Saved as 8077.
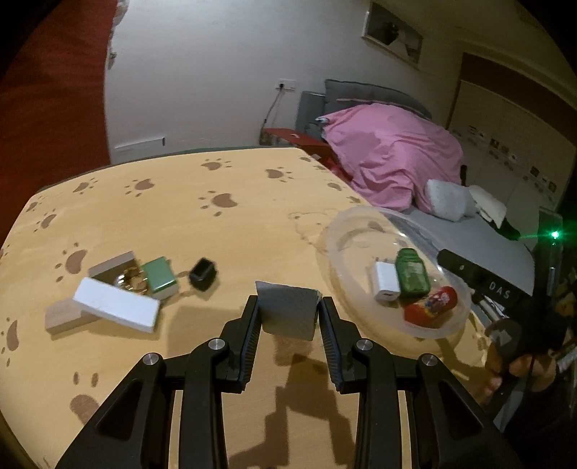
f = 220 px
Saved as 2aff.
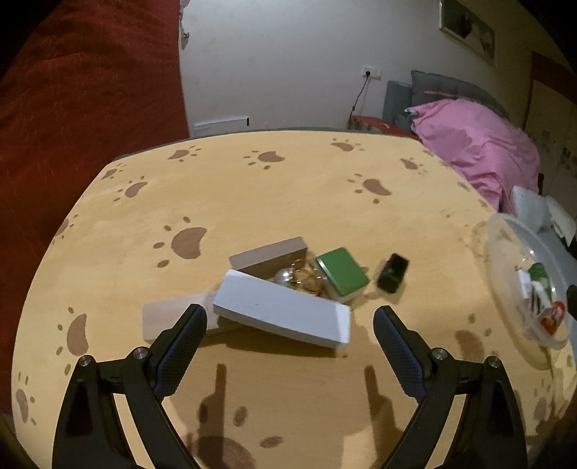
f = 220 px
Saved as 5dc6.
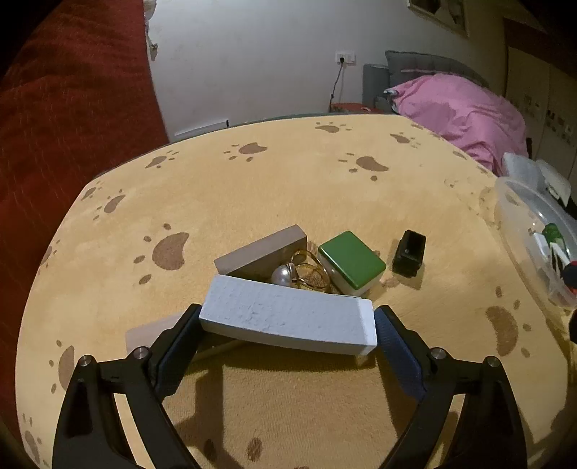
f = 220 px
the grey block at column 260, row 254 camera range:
133 millimeters
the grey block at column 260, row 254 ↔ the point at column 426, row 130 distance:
485 millimeters
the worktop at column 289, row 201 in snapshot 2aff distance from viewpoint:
255 millimeters
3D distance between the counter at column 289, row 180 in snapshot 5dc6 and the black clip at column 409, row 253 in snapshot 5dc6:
149 millimeters
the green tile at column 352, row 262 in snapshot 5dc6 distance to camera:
136 millimeters
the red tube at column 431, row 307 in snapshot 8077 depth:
210 millimeters
